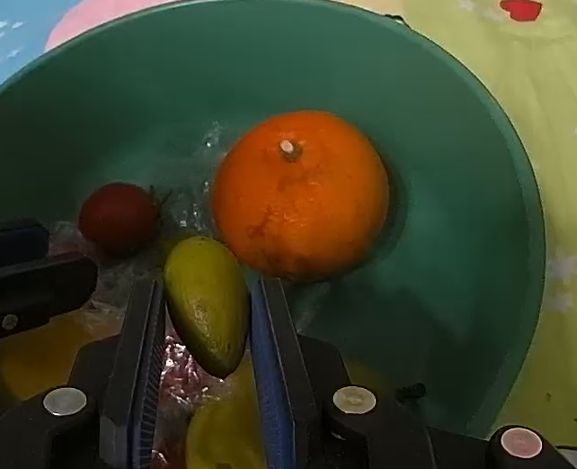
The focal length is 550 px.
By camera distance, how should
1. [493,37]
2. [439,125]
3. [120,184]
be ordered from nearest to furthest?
[439,125]
[120,184]
[493,37]

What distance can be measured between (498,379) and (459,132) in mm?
86

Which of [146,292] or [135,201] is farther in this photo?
[135,201]

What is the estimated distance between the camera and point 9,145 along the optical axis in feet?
0.670

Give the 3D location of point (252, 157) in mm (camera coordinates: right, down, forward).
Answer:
(-12, -27, 195)

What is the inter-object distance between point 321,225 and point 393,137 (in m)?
0.045

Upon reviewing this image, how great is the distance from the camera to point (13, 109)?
0.201 metres

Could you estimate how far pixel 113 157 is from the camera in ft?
0.779

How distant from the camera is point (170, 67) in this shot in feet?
0.724

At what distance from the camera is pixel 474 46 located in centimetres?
28.0

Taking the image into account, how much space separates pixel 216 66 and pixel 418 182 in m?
0.095

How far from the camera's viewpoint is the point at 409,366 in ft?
0.618

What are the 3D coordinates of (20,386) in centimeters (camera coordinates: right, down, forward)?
(-8.1, 5.0, 15.5)

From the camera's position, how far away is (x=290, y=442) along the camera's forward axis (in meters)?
0.079

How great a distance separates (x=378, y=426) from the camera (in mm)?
79

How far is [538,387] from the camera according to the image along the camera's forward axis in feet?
0.589

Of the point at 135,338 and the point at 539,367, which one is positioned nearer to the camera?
the point at 135,338

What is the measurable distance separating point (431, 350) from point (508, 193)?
66 millimetres

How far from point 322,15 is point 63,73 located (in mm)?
109

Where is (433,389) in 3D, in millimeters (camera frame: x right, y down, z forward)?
(49, 52, 178)

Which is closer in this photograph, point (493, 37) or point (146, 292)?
point (146, 292)

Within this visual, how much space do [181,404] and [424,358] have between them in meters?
0.085

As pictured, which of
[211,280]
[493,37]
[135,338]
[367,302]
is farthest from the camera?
[493,37]
